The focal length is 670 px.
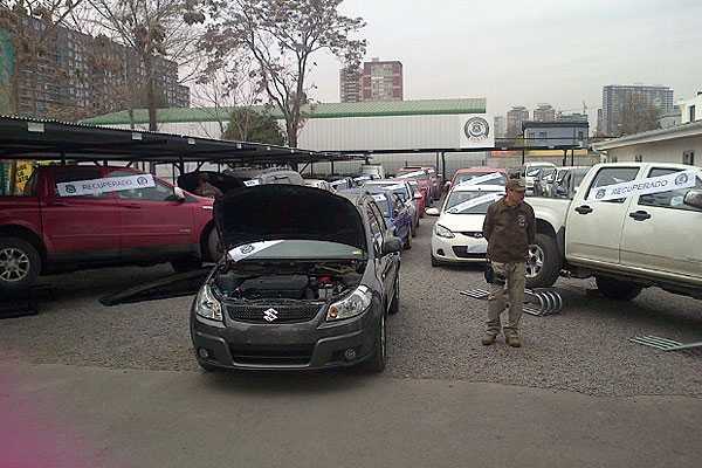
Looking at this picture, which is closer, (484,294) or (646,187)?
(646,187)

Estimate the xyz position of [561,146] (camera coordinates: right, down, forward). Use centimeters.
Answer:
(1214, -504, 3878)

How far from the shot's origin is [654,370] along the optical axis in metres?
6.18

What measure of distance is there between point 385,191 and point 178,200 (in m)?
4.98

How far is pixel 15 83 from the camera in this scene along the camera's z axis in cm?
1808

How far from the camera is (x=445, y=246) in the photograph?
39.1 ft

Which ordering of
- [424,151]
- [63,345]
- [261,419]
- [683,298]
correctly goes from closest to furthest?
[261,419], [63,345], [683,298], [424,151]

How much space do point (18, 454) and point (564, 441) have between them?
3.67 meters

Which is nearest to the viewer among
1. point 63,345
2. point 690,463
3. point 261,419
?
point 690,463

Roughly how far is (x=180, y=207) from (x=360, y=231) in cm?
488

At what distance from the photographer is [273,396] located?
220 inches

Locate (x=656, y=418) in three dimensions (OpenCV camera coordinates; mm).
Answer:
(2292, 1380, 5027)

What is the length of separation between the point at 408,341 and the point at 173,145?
6.68 m

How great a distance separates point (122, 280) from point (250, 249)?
18.8ft

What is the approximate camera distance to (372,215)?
8.09m

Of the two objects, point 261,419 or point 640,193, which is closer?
point 261,419

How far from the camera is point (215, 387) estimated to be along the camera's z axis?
5820 millimetres

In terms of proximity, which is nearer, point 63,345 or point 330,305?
point 330,305

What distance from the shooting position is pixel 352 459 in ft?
14.2

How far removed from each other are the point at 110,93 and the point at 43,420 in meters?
22.8

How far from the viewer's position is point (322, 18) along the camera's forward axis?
36.4 m

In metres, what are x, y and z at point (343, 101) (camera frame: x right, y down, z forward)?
(-0.66, -11.61, 58.66)

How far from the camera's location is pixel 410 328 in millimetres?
7816
